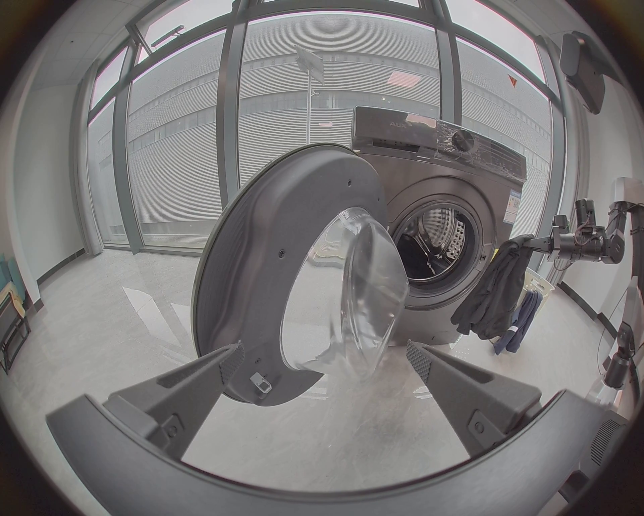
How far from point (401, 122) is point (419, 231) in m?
0.519

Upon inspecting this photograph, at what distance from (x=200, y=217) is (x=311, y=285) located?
58.03 inches

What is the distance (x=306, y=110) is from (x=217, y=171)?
2.403 ft

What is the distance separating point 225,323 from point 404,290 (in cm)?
30.9

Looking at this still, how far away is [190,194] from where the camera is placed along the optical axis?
1134mm

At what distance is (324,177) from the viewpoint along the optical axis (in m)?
0.167

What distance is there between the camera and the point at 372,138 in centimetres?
36.1

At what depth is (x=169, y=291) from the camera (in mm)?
966

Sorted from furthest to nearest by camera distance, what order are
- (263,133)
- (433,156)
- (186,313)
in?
(263,133), (186,313), (433,156)

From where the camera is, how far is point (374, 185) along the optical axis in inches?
10.99

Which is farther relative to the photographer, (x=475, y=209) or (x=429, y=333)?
(x=429, y=333)

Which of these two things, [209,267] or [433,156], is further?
[433,156]

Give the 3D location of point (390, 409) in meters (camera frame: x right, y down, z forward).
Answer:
(0.234, 0.522, 0.451)

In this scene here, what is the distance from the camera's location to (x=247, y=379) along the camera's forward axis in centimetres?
15.9

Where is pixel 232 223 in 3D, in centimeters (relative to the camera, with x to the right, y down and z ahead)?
(-7.0, -2.6, 12.5)

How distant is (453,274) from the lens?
539 millimetres

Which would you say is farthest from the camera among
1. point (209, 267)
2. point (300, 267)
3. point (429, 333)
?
point (429, 333)

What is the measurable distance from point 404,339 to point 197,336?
0.758 metres

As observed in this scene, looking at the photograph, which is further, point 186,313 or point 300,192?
point 186,313

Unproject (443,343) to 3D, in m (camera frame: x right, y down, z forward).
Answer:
(0.569, 0.406, 0.661)

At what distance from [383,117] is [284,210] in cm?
40.3

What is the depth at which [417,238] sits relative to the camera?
0.757 m

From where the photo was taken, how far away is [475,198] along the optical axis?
39.4 centimetres
